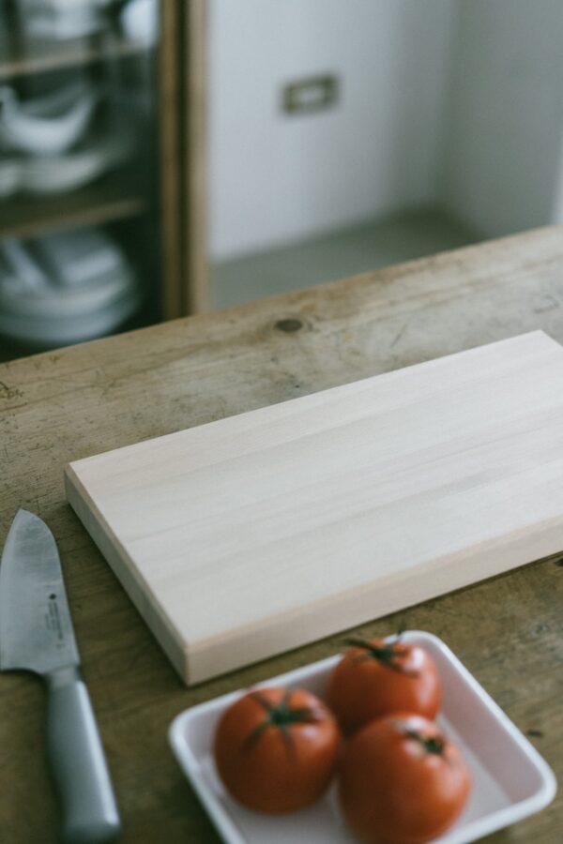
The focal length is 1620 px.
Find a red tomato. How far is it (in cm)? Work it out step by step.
Location: (277, 748)
Edges: (231, 792), (324, 705)
Apparent size = sqrt((324 - 231)^2 + (792 - 705)^2) = 127 px
Physical size ≈ 7.4 cm
Distance from the camera = focal length * physical size / apparent size = 1620 * 7.4 / 127 = 94.4 cm
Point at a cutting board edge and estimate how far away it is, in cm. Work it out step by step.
Location: (321, 392)
Edges: (69, 463), (546, 332)
Apparent size = sqrt((546 - 69)^2 + (463 - 332)^2) = 495 px
Physical size ≈ 38.1 cm
Distance from the camera = focal length * physical size / apparent size = 1620 * 38.1 / 495 = 124.7 cm
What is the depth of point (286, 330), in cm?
137.7
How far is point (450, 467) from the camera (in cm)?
116.9
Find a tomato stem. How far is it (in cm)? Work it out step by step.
Location: (280, 718)
Edges: (244, 740), (312, 708)
Apparent size = sqrt((312 - 244)^2 + (740 - 708)^2) = 75 px
Physical size ≈ 4.4 cm
Distance from the camera = focal length * physical size / apparent size = 1620 * 4.4 / 75 = 95.0 cm
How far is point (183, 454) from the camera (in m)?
1.178
